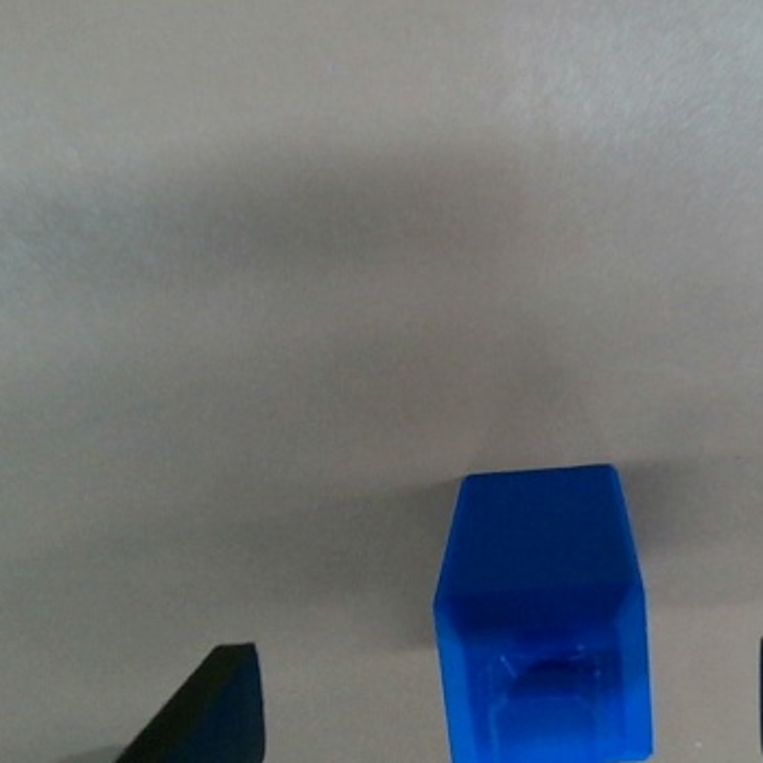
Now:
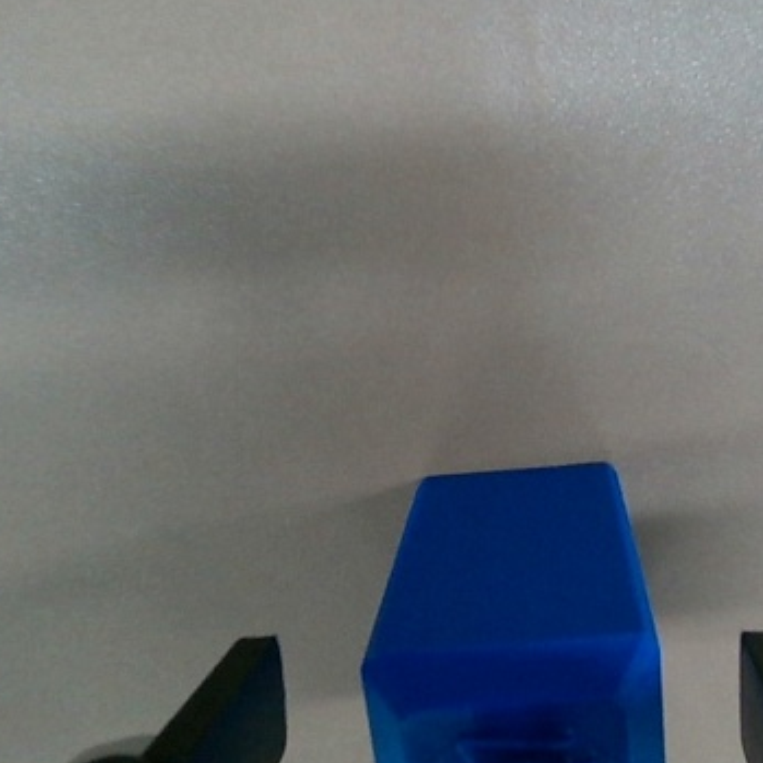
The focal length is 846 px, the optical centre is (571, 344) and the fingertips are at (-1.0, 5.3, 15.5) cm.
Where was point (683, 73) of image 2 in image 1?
[686, 104]
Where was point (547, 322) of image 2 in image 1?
[561, 331]
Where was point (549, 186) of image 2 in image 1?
[559, 204]
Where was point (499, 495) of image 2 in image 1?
[526, 486]
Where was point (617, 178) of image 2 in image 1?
[624, 194]
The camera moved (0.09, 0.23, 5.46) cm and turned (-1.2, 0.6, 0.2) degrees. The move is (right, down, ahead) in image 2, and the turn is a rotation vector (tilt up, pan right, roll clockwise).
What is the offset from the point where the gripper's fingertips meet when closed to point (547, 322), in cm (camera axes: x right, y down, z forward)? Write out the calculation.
Same point in image 1: (561, 331)
Lens distortion: small
Corrected for the turn = (561, 331) rotated by (1.2, -0.6, -0.2) degrees = (552, 313)
Shift in y = 313 − 322 = -9 px, too small to triangulate
Depth by eye ≈ 18.8 cm
Right of the camera = (x − centre x) × depth ÷ focal length = (547 − 571) × 18.8 ÷ 846 = -0.5 cm
Down from the camera = (y − centre y) × depth ÷ focal length = (322 − 344) × 18.8 ÷ 846 = -0.5 cm
Offset = (right, down, depth) − fingertips = (-0.5, -0.5, 18.8) − (-1.0, 5.3, 15.5) = (0.5, -5.8, 3.3) cm
Between the fingers? no
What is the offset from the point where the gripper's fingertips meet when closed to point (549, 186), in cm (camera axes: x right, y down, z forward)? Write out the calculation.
Same point in image 1: (559, 204)
Lens distortion: small
Corrected for the turn = (559, 204) rotated by (1.2, -0.6, -0.2) degrees = (550, 186)
Shift in x = 550 − 549 = 1 px, too small to triangulate
Depth by eye ≈ 18.0 cm
Right of the camera = (x − centre x) × depth ÷ focal length = (549 − 571) × 18.0 ÷ 846 = -0.5 cm
Down from the camera = (y − centre y) × depth ÷ focal length = (186 − 344) × 18.0 ÷ 846 = -3.4 cm
Offset = (right, down, depth) − fingertips = (-0.5, -3.4, 18.0) − (-1.0, 5.3, 15.5) = (0.5, -8.7, 2.5) cm
Between the fingers? no
